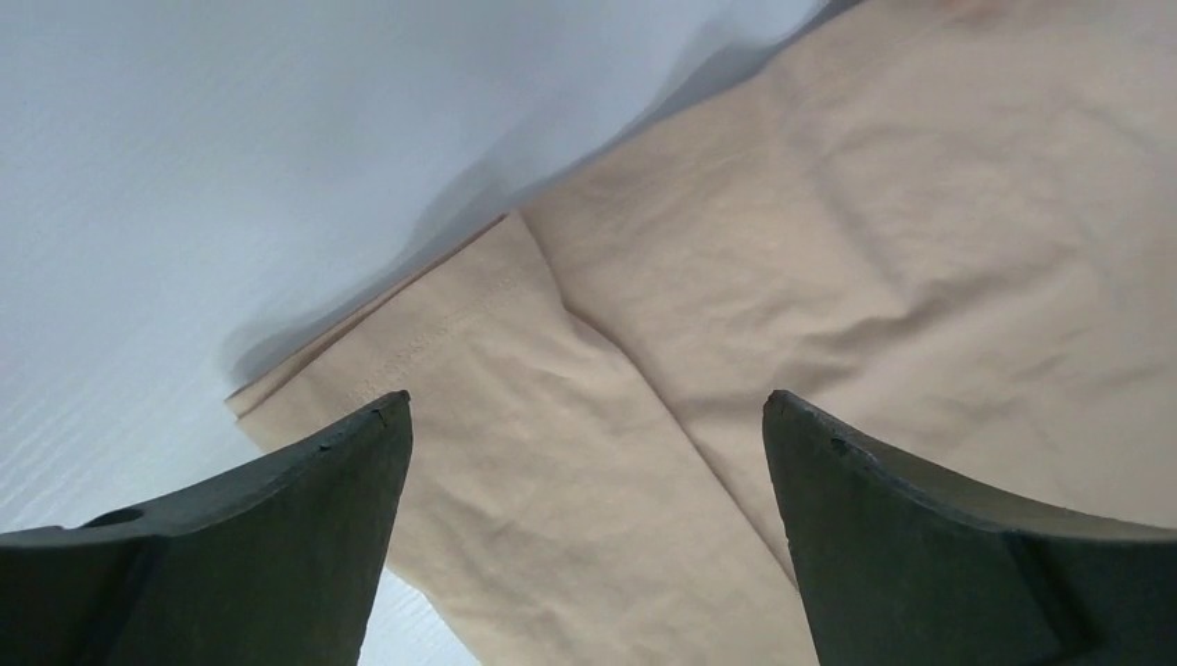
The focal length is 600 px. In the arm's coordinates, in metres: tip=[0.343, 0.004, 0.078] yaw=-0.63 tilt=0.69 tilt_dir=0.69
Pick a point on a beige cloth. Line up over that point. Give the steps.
Beige cloth: at (876, 239)
Spot straight below the gripper: (548, 345)
Error right in the picture ~ 0.133 m
Error up in the picture ~ 0.037 m
Picture right, in the arm's axes = (cos(yaw), sin(yaw)) = (cos(-0.63), sin(-0.63)) = (0.808, -0.589)
Picture up, in the arm's axes = (-sin(yaw), cos(yaw)) = (0.589, 0.808)
Move = error right * picture right + error up * picture up = 0.133 * (0.808, -0.589) + 0.037 * (0.589, 0.808) = (0.129, -0.048) m
New position = tip + move = (0.343, 0.004) + (0.129, -0.048) = (0.472, -0.044) m
Length of the move = sqrt(0.129**2 + (-0.048)**2) = 0.138 m
Lined up to begin with (within 0.02 m)? 0.138 >= 0.02, so no
